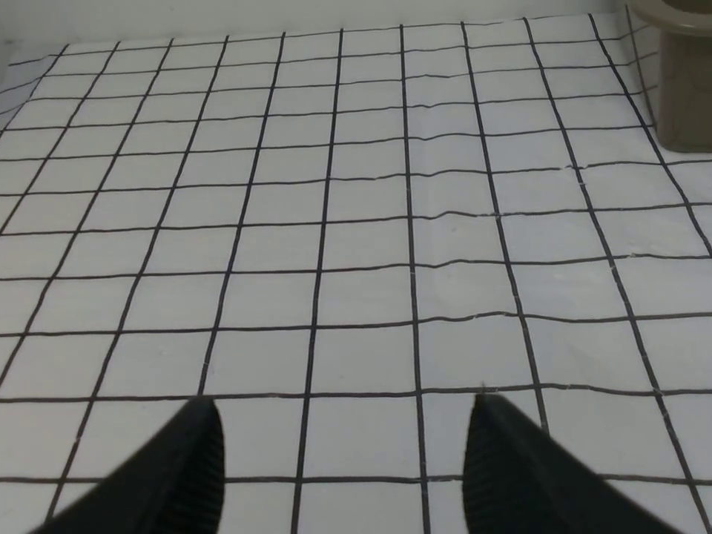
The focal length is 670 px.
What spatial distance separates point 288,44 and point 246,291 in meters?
0.282

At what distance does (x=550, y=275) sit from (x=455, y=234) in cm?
5.4

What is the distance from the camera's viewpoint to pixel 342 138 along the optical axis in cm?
43.6

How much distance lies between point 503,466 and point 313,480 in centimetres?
17.4

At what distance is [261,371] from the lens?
0.980 ft

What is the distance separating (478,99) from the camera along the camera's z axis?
45.9 centimetres

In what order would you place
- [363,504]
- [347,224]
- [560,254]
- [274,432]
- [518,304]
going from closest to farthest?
[363,504] → [274,432] → [518,304] → [560,254] → [347,224]

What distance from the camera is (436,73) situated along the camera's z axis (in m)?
0.489

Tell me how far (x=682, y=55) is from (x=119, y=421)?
1.045 feet

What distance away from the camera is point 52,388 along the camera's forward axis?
0.982ft

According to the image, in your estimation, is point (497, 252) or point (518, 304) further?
point (497, 252)

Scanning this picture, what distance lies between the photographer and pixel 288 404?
0.285 m

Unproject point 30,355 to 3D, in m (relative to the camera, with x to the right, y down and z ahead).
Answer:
(-0.155, 0.042, 0.315)

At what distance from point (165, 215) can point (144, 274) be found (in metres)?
0.050

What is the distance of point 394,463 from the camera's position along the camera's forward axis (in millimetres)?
261

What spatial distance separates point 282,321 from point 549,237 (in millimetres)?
144

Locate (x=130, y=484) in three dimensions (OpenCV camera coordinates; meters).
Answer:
(-0.028, 0.027, 0.083)

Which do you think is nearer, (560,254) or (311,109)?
(560,254)

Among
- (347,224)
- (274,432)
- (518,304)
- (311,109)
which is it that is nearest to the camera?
(274,432)

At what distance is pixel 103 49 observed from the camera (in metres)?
0.559

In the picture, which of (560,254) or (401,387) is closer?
(401,387)

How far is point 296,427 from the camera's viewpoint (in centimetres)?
27.6

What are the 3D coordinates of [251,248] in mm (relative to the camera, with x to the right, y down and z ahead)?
(-57, -10, 362)
